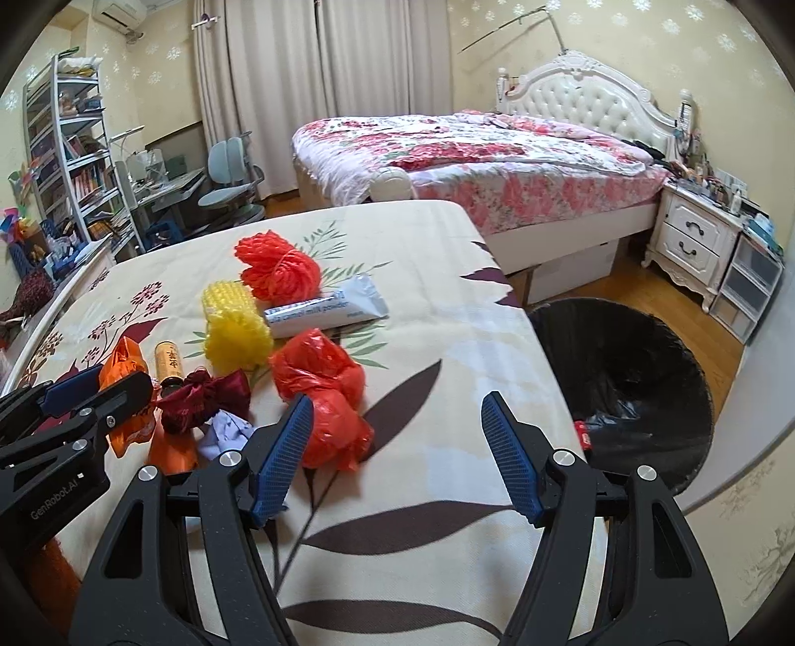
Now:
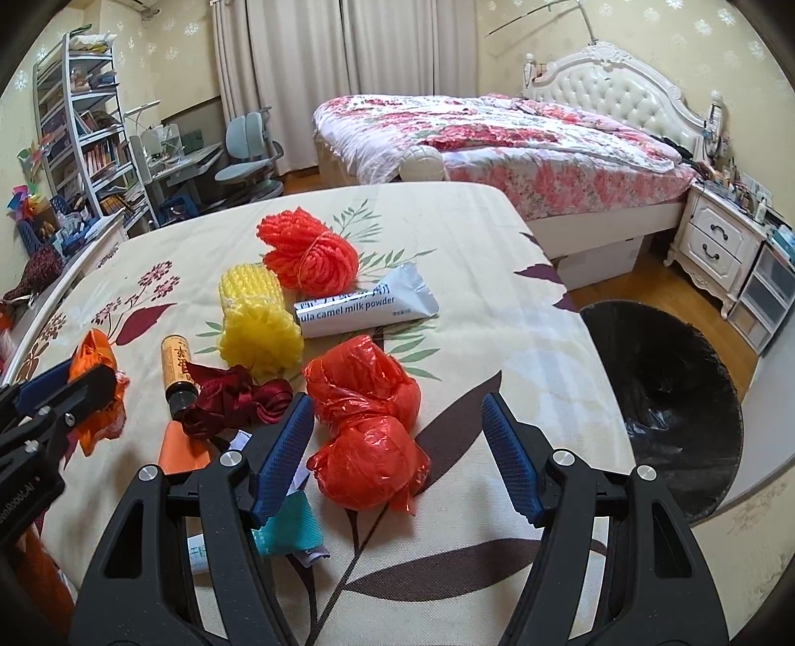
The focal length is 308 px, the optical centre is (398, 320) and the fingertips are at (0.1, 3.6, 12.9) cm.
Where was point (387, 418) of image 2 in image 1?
[332, 391]
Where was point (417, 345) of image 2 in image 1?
[368, 341]
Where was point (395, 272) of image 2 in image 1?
[351, 281]
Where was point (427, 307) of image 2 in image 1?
[377, 310]
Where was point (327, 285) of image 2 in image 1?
[294, 295]
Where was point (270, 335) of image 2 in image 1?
[245, 335]
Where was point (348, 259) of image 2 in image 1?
[311, 272]
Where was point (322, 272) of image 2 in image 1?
[288, 284]
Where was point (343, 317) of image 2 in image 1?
[305, 319]
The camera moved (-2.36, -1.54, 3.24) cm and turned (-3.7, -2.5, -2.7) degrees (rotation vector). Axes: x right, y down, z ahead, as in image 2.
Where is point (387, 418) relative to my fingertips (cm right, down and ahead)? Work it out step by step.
Match in image 1: (332, 391)
Lens distortion: small
Corrected for the turn = (332, 391) rotated by (3.7, 2.5, 2.7) degrees = (344, 367)
Shift in y = 367 - 418 = -51 px
Pixels from centre = 367 - 320 = 47 px
Depth = (focal length * move down - pixels from centre * move ahead) / shift = (308 * (-1.54) - 47 * 3.24) / (-51) = (-474.32 - 152.28) / (-51) = -626.6 / (-51) = 12.3 cm
Right of the camera: about -0.5 cm
Down from the camera: about 4.1 cm
From the fingertips = (right, down, depth) - fingertips = (-0.5, 4.1, 12.3) - (0.1, 3.6, 12.9) = (-0.6, 0.5, -0.6) cm
Would the fingertips close on that exact spot? yes
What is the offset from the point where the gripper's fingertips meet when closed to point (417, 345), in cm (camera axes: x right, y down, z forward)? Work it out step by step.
Match in image 1: (368, 341)
Lens distortion: small
Corrected for the turn = (368, 341) rotated by (3.7, 2.5, 2.7) degrees = (381, 320)
Shift in x = 381 - 417 = -36 px
Pixels from centre = 381 - 398 = -17 px
Depth = (focal length * move right - pixels from centre * move ahead) / shift = (308 * (-2.36) - (-17) * 3.24) / (-36) = (-726.88 - (-55.08)) / (-36) = -671.8 / (-36) = 18.7 cm
Right of the camera = (x - centre x) * depth / focal length = (417 - 398) * 18.7 / 308 = 1.2 cm
Down from the camera = (y - centre y) * depth / focal length = (345 - 320) * 18.7 / 308 = 1.5 cm
From the fingertips = (right, down, depth) - fingertips = (1.2, 1.5, 18.7) - (0.1, 3.6, 12.9) = (1.1, -2.1, 5.8) cm
Would the fingertips close on that exact spot? no
